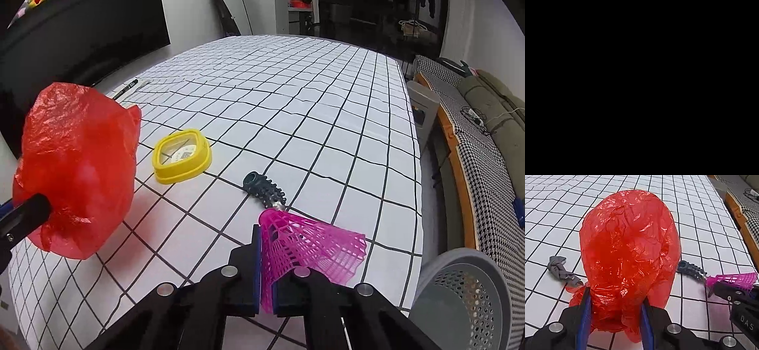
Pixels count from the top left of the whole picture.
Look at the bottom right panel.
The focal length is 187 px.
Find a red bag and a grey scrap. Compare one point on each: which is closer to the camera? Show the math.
Red bag: at (629, 251), depth ≈ 11.2 cm
Grey scrap: at (559, 269), depth ≈ 24.6 cm
Compare the depths: 11.2 < 24.6
Closer: red bag
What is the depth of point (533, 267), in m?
0.259
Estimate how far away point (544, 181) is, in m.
0.514
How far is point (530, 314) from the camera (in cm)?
20.0
